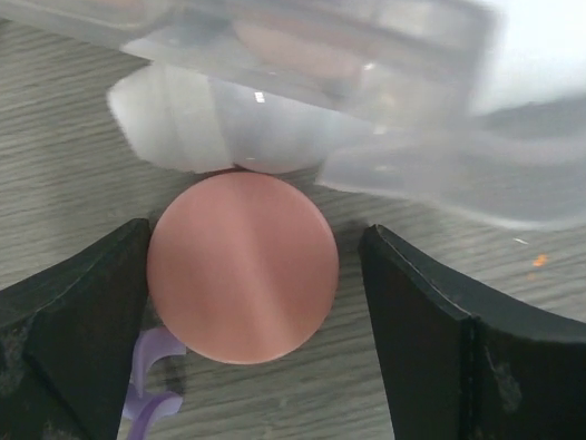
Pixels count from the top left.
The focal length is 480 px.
Measure the width of the pink compact from the image. No need to be exact. 0.05 metres
Report the depth value at the pink compact. No need to be exact. 0.13 metres
